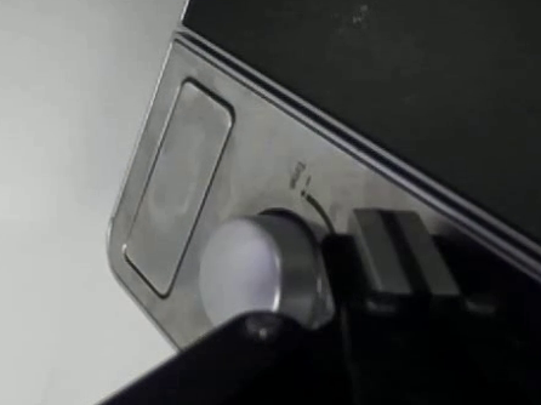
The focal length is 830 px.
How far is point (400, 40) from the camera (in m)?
0.182
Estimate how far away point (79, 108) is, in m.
0.251
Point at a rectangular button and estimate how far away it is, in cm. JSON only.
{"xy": [200, 121], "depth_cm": 23.2}
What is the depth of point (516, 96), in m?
0.160
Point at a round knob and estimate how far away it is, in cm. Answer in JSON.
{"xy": [260, 271], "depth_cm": 19.2}
